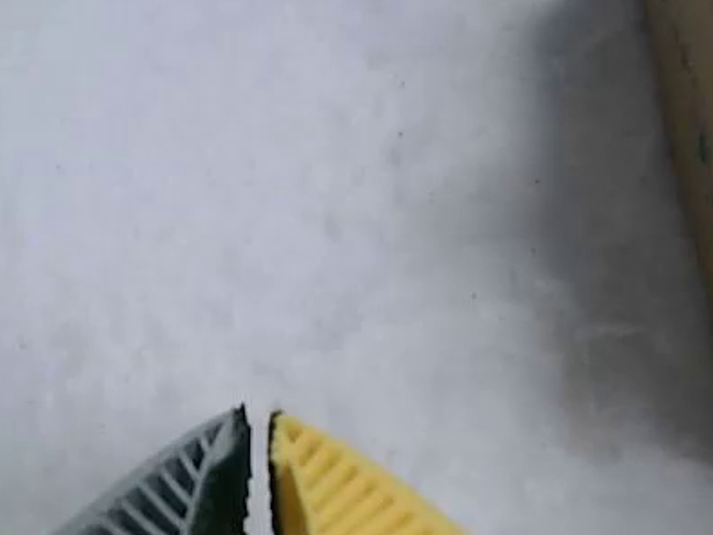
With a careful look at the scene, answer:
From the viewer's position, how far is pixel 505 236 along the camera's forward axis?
20.0 cm

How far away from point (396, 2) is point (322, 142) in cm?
5.2

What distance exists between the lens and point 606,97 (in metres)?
0.214

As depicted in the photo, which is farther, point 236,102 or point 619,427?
point 236,102

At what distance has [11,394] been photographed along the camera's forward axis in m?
0.203

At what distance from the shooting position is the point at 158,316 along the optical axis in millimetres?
207

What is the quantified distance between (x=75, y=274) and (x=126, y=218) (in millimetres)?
21

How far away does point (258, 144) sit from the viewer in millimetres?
229

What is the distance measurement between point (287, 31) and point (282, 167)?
5.0 cm

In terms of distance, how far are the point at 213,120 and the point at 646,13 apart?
4.68 inches

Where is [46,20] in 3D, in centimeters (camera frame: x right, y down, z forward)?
(-10.4, -8.3, 27.3)

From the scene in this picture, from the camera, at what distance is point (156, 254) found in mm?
217

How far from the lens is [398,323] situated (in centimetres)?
19.4

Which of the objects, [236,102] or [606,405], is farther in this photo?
[236,102]

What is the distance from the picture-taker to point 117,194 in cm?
23.0

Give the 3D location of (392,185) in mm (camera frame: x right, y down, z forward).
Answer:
(9, -21, 213)

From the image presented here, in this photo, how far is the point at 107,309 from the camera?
0.693 ft

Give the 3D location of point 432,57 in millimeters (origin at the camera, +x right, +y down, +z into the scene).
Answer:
(21, -59, 232)

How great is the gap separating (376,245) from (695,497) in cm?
9.0

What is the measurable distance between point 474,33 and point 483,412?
0.363ft
